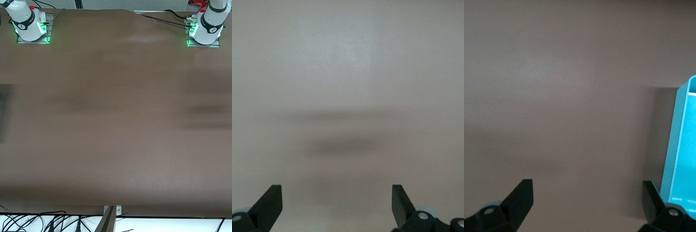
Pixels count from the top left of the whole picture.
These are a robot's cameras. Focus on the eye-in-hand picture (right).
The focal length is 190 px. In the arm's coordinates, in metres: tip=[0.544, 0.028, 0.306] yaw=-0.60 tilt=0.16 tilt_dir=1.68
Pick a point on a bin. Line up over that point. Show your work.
Bin: pixel (678, 145)
Going straight down, the gripper lands at: (608, 140)
Offset right in the image ≈ 0.143 m
Offset up in the image ≈ 0.002 m
Image right, in the arm's axes = (cos(yaw), sin(yaw)) = (cos(-0.60), sin(-0.60)) = (0.825, -0.565)
Image up, in the arm's axes = (-sin(yaw), cos(yaw)) = (0.565, 0.825)
Move = offset right · image right + offset up · image up = 0.143 · (0.825, -0.565) + 0.002 · (0.565, 0.825) = (0.119, -0.079) m
Goal = tip + move = (0.544, 0.028) + (0.119, -0.079) = (0.663, -0.051) m
Distance to move = √(0.119² + (-0.079)²) = 0.143 m
Already lined up (within 0.02 m)? 0.143 ≥ 0.02, so no
